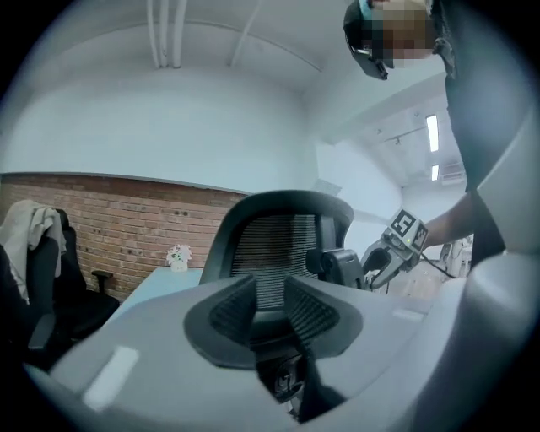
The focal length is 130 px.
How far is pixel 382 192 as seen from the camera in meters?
2.52

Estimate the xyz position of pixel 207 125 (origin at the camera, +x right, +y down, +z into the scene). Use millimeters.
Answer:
(-553, -801, 946)

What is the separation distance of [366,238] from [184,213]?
2833 millimetres

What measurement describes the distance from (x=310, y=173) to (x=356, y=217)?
130.2 centimetres

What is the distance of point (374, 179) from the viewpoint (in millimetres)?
2314

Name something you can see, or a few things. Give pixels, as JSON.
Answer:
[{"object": "brick wall", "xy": [110, 233]}, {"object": "white cloth", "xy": [25, 227]}]

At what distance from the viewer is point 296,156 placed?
136.0cm

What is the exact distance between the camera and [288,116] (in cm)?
135.6

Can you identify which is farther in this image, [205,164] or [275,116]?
[275,116]

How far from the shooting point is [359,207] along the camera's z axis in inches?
74.89

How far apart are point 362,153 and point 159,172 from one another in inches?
126.39

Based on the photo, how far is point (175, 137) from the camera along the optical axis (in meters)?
0.82

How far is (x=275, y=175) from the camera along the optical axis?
1222mm

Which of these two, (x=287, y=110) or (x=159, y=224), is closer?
(x=159, y=224)

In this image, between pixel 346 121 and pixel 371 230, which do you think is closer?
pixel 346 121

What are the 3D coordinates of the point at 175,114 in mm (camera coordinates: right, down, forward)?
(-847, -897, 808)

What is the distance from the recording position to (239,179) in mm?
1063

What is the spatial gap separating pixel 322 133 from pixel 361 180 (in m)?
1.35
